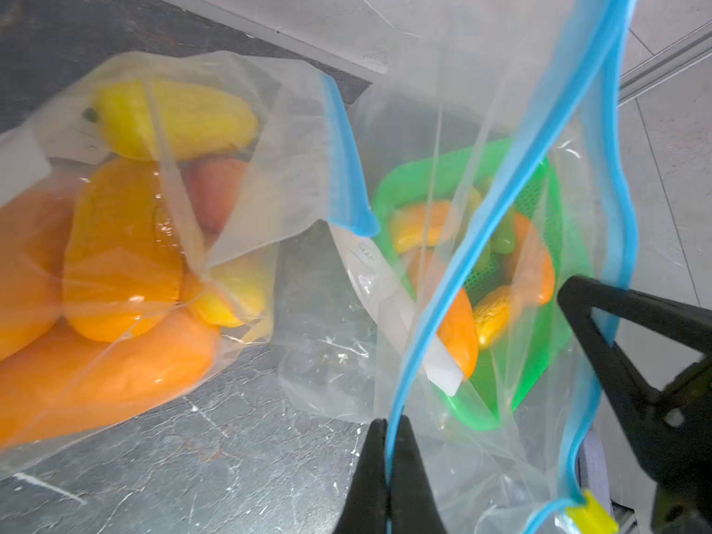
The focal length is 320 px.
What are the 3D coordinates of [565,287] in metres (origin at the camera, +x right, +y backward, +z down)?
(0.105, -0.148, 0.010)

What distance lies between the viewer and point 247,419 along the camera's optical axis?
0.968 ft

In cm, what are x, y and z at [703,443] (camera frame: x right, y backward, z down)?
(12.6, -10.2, 6.0)

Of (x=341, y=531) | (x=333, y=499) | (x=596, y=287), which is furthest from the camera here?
(x=333, y=499)

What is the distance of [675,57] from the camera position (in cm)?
47.4

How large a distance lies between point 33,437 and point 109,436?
0.247 feet

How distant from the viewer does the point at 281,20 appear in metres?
0.399

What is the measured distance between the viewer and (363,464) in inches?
2.98

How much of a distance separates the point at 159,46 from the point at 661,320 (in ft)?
1.430

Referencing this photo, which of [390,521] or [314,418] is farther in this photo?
[314,418]

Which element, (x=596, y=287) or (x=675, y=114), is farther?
(x=675, y=114)

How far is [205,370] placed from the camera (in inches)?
8.94

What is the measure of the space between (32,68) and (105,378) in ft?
0.831

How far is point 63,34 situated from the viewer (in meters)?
0.292

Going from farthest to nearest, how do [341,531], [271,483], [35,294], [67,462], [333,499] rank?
[333,499]
[271,483]
[67,462]
[35,294]
[341,531]

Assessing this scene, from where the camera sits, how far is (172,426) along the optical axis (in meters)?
0.270

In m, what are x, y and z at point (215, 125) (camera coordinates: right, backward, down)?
(-0.096, -0.230, -0.093)

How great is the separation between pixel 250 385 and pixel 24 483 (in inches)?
5.50

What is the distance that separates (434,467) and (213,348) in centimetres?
27.3

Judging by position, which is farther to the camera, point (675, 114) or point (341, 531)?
point (675, 114)

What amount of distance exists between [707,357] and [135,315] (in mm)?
267

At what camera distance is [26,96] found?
10.69 inches

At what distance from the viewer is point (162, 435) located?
0.267 m
